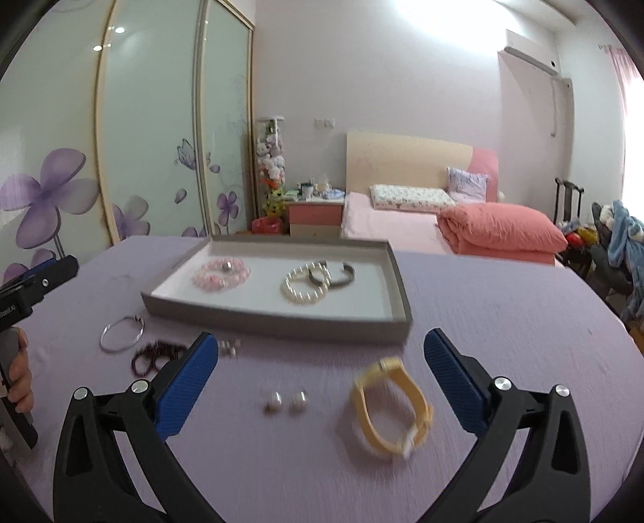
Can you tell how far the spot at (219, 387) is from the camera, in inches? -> The depth is 7.7 inches.
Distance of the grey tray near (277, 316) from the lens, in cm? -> Somewhere near 23.5 centimeters.
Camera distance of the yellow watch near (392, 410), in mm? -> The depth is 176 millimeters.
